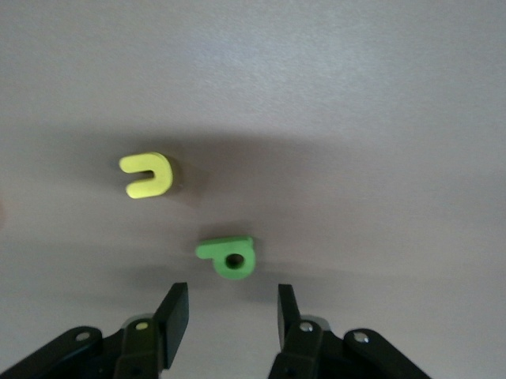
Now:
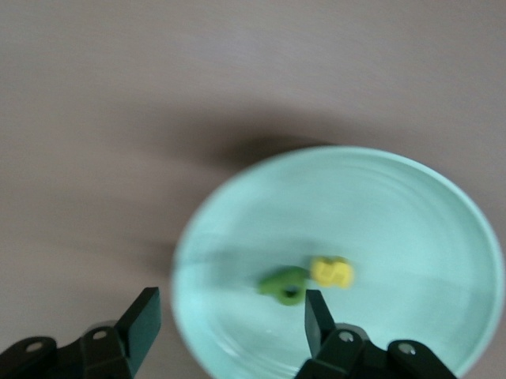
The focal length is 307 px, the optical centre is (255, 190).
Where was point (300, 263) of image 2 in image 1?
out of view
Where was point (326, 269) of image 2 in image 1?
out of view
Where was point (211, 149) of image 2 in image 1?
out of view
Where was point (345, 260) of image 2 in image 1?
out of view
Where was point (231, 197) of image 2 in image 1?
out of view
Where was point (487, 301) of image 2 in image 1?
out of view
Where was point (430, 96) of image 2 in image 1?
out of view
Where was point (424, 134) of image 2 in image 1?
out of view
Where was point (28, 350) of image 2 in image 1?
on the gripper
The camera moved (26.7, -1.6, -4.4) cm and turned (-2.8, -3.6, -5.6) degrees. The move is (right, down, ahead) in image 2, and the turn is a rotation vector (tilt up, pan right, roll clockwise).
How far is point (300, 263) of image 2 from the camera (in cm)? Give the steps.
In image 1: out of view, so can't triangulate
Depth ≈ 20.5 cm
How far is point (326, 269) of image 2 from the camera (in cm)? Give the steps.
In image 1: out of view, so can't triangulate
Depth ≈ 20.1 cm
